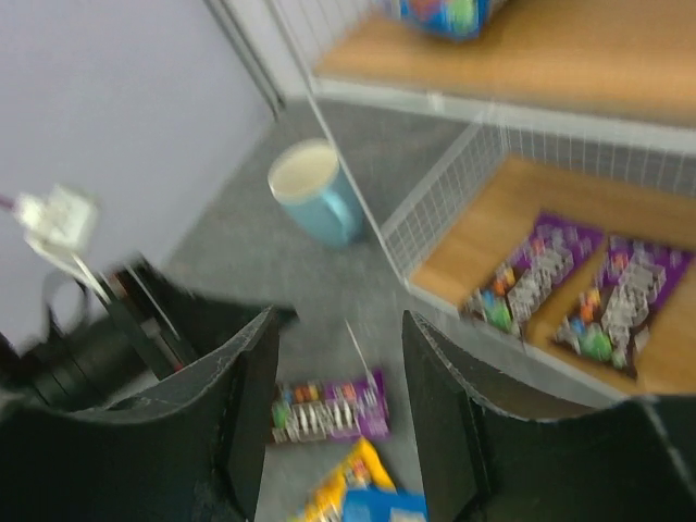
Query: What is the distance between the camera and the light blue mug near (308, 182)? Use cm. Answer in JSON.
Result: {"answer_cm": 49.6}
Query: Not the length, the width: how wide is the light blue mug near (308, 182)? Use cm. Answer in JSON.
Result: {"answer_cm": 7.3}
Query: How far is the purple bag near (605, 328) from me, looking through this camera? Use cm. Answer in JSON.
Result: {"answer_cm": 31.5}
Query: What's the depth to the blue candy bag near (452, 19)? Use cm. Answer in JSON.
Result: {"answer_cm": 19.2}
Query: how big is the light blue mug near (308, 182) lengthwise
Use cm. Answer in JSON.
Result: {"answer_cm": 12.4}
